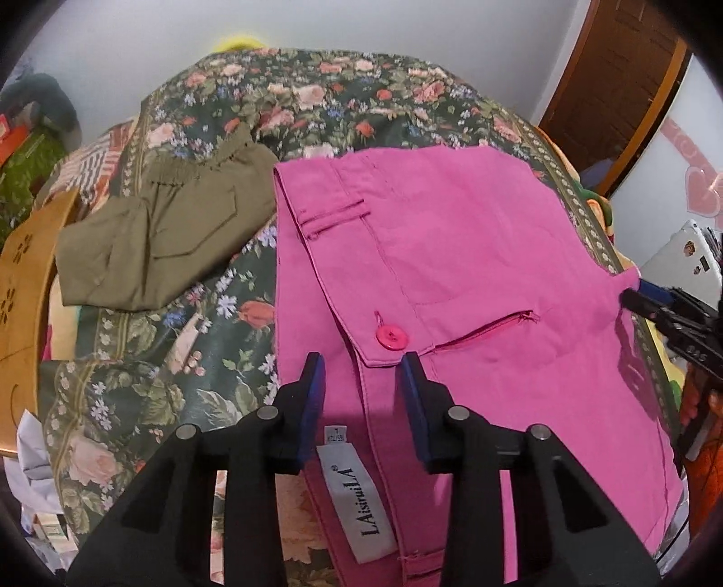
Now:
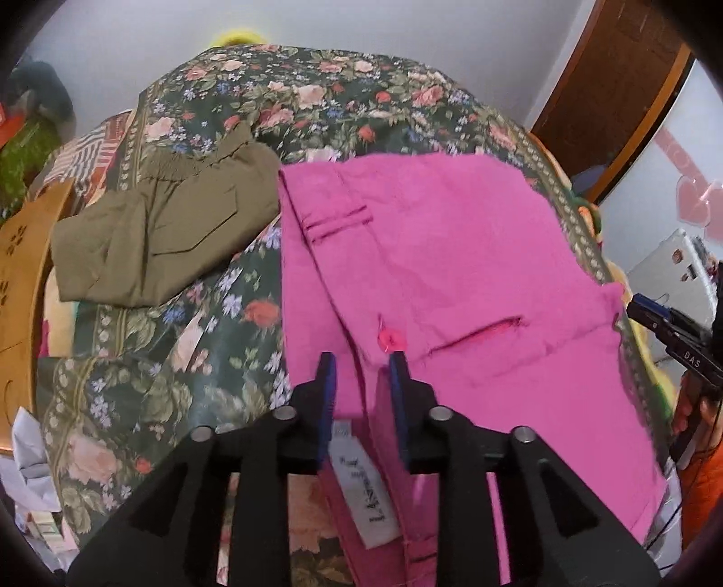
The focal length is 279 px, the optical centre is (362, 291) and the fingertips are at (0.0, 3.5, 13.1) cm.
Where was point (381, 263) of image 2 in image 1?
[378, 258]
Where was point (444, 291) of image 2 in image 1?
[447, 284]
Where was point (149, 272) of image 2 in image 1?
[150, 276]
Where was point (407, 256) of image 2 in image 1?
[407, 250]
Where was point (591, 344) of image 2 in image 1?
[604, 337]
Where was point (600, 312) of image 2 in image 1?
[613, 305]
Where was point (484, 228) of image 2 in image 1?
[489, 220]
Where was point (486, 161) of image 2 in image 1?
[491, 153]
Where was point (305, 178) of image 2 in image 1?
[300, 174]
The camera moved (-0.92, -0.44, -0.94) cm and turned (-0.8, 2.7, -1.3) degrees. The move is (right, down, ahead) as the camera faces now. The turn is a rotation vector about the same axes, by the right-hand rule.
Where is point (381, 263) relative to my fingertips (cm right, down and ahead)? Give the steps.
Same point in image 1: (378, 258)
Lens distortion: small
With the camera's turn undone = (378, 258) rotated by (0.8, -2.7, 1.3) degrees = (366, 254)
Disparity in x = 366 − 381 = -15 px
Pixels from centre = 366 − 362 = 4 px
Depth = (focal length × move right − pixels from centre × move ahead) ÷ disparity = (279 × (-0.92) − 4 × (-0.94)) ÷ (-15) = (-256.68 − (-3.76)) ÷ (-15) = -252.92 ÷ (-15) = 16.9 cm
Right of the camera = (x − centre x) × depth ÷ focal length = (381 − 362) × 16.9 ÷ 279 = 1.2 cm
Down from the camera = (y − centre y) × depth ÷ focal length = (263 − 291) × 16.9 ÷ 279 = -1.7 cm
Offset = (right, down, depth) − fingertips = (1.2, -1.7, 16.9) − (0.0, 3.5, 13.1) = (1.2, -5.2, 3.8) cm
Between the fingers? no
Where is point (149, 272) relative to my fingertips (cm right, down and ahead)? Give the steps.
Same point in image 1: (150, 276)
Lens distortion: noticeable, but triangulation still works here
With the camera's turn undone = (150, 276) rotated by (0.8, -2.7, 1.3) degrees = (129, 266)
Disparity in x = 129 − 149 = -20 px
Pixels from centre = 129 − 362 = -233 px
Depth = (focal length × move right − pixels from centre × move ahead) ÷ disparity = (279 × (-0.92) − (-233) × (-0.94)) ÷ (-20) = (-256.68 − 219.02) ÷ (-20) = -475.7 ÷ (-20) = 23.8 cm
Right of the camera ≈ -23.3 cm
Down from the camera ≈ -2.1 cm
Offset = (right, down, depth) − fingertips = (-23.3, -2.1, 23.8) − (0.0, 3.5, 13.1) = (-23.3, -5.6, 10.7) cm
Between the fingers? no
